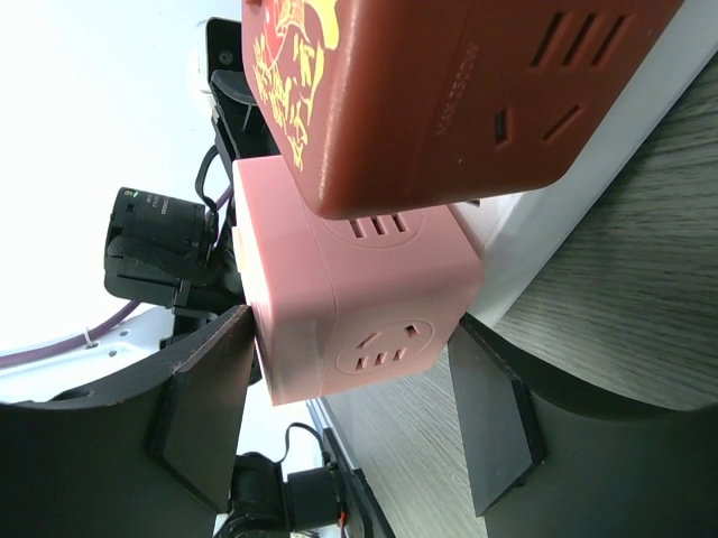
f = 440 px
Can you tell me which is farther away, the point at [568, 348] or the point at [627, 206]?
The point at [568, 348] is further away.

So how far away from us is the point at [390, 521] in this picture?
The point at [390, 521] sits about 14.3 inches away.

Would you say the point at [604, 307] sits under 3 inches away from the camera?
no

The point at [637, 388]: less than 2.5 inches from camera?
no

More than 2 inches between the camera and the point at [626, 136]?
yes

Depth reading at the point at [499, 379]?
I'd estimate 3.6 inches.

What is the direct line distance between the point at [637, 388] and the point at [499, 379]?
It comes to 2.2 inches.

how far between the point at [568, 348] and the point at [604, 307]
It comes to 0.9 inches.

